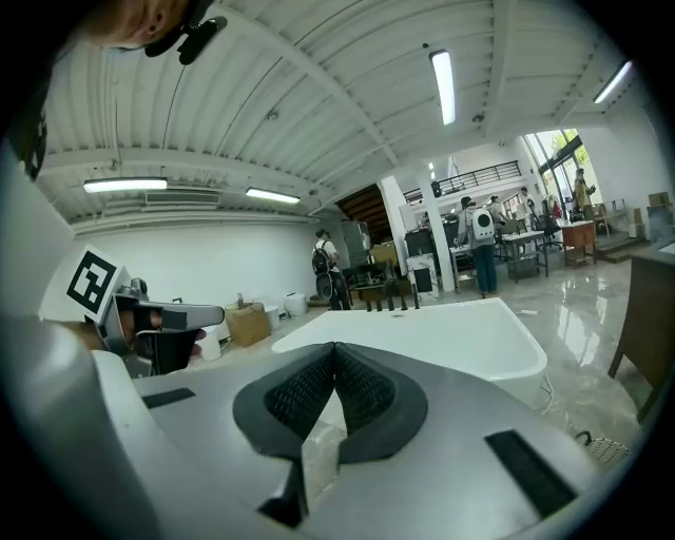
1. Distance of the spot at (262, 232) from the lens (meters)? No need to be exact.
The depth is 3.83 m.
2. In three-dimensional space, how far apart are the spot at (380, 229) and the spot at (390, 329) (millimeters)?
4097 mm
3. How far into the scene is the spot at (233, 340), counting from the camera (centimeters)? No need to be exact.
270 cm from the camera.
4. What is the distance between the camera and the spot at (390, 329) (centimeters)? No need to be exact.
The depth is 98 cm.
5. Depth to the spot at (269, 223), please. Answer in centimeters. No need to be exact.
Approximately 402 cm.
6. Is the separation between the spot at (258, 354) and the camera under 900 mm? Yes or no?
no
